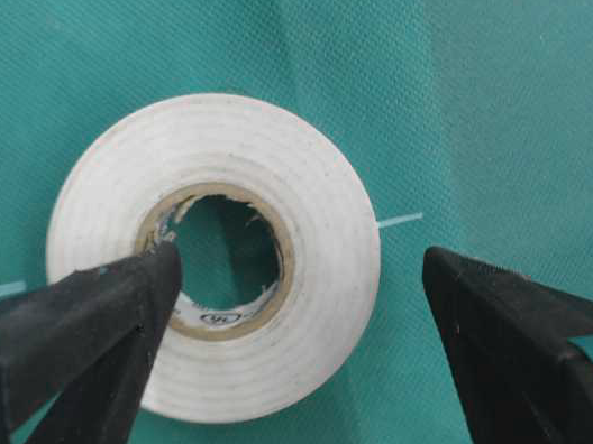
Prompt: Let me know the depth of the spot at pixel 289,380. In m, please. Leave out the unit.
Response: 0.168

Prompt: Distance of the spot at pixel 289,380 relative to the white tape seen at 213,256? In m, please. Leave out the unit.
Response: 0.037

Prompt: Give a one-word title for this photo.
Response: Tape

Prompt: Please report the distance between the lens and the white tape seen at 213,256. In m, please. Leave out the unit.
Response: 0.182

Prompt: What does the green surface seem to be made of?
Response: It seems to be made of woven fabric.

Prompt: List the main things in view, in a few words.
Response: White tape roll, two black gripper fingers, green cloth

